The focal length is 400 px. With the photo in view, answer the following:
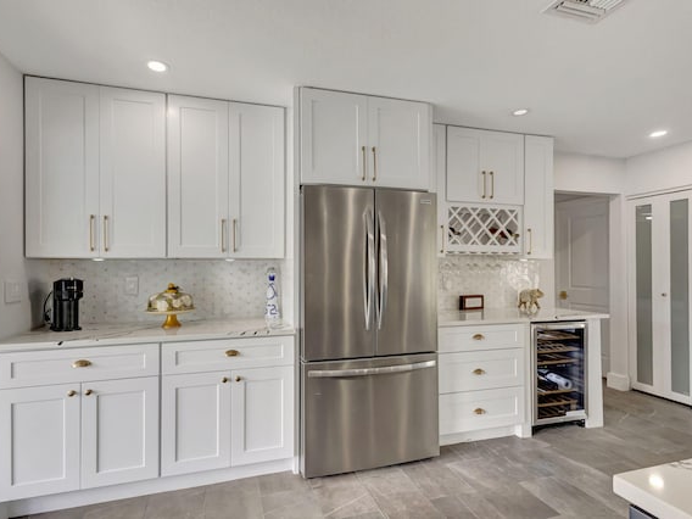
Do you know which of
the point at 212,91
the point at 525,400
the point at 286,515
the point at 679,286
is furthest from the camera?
the point at 679,286

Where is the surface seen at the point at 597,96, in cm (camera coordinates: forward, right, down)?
(280, 173, -112)

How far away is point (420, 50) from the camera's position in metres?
2.15

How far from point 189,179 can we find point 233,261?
2.33 ft

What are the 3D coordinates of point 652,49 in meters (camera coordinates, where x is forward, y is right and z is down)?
(2.18, 1.63, -1.12)

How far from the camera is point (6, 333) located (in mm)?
2179

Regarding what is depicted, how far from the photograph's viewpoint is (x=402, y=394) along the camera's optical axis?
2695mm

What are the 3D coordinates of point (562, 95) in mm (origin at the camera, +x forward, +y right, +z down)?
(2770, 1475, -1121)

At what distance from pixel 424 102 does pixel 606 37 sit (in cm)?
109

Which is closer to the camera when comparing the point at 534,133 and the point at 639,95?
the point at 639,95

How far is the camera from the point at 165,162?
2.60m

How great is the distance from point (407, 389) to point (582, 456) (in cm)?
142

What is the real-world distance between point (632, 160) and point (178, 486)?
5.22 m

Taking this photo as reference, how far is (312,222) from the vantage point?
2.52 m

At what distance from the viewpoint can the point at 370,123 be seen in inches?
106

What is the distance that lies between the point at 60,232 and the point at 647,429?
4.71 metres

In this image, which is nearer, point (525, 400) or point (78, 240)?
point (78, 240)

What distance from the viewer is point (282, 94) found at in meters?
2.66

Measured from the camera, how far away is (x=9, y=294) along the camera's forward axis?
86.2 inches

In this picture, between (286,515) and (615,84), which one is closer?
(286,515)

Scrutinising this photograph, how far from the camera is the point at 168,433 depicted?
2332mm

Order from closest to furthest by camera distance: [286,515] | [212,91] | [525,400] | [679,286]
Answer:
[286,515] < [212,91] < [525,400] < [679,286]

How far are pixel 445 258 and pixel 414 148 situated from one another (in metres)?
1.30
